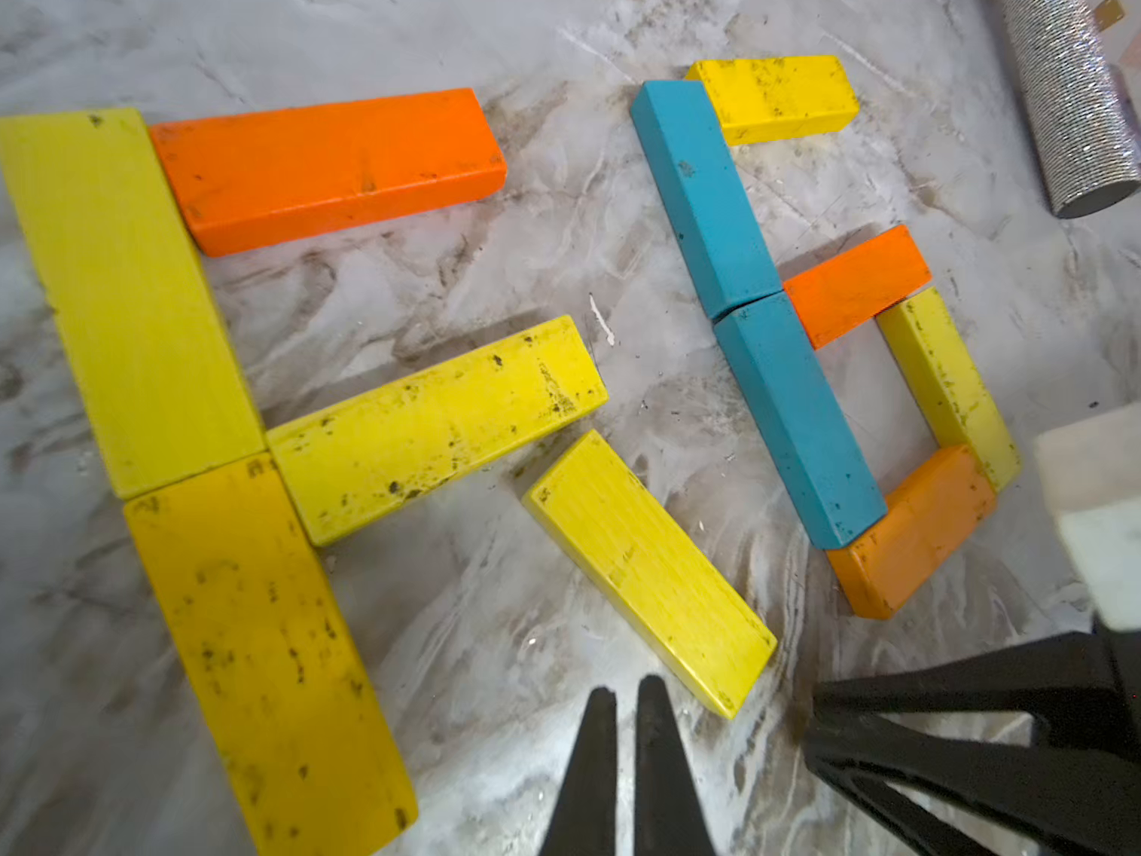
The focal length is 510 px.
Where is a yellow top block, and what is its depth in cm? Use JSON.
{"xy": [775, 96], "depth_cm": 22.2}
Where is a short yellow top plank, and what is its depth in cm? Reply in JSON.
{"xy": [117, 263], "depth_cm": 11.8}
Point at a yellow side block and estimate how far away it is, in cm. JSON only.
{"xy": [237, 577], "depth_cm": 11.4}
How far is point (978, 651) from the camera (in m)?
0.215
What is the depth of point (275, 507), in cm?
12.0
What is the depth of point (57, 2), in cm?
13.9
